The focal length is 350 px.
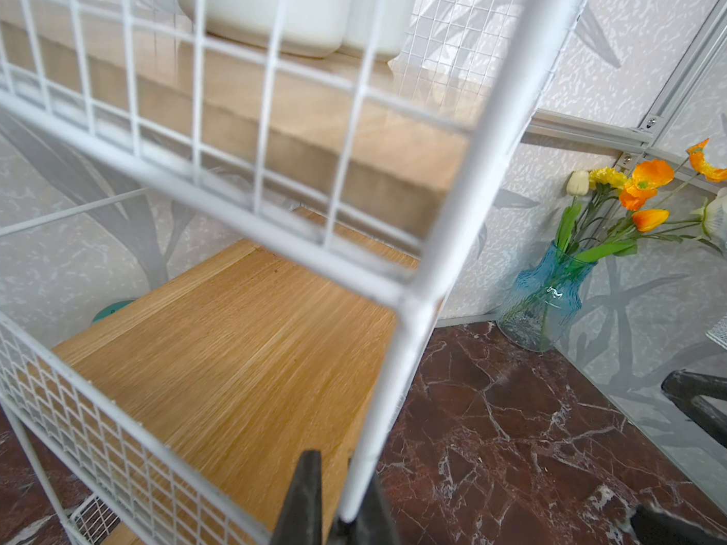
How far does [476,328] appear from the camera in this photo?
75.3cm

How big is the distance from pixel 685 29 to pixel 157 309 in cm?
84.2

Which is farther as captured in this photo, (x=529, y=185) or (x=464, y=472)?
(x=529, y=185)

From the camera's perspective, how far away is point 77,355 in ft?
0.639

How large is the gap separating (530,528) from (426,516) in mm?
139

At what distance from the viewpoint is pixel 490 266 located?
75.3 cm

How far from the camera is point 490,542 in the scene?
0.426 m

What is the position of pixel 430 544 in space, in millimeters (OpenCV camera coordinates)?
(75, 292, 403)

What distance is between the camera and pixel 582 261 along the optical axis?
66.3 centimetres

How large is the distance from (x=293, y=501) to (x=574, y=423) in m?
0.685

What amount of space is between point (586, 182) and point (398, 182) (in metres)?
0.749

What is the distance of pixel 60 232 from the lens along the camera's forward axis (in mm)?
366

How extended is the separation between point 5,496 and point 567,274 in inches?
33.64

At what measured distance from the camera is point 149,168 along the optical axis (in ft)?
0.233

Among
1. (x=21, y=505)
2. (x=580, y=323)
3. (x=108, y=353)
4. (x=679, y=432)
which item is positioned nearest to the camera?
(x=108, y=353)

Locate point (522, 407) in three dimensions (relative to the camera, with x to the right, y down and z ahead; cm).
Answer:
(26.7, 21.6, 61.1)

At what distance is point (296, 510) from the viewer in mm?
70

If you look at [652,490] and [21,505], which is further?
[652,490]

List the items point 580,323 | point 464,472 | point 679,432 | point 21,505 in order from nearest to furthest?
point 21,505 → point 464,472 → point 679,432 → point 580,323

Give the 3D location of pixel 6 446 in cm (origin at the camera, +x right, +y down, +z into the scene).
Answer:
(-39.3, 17.9, 34.8)

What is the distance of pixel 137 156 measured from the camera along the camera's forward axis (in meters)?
0.072

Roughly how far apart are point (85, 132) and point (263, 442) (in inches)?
6.37

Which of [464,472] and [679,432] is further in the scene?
[679,432]
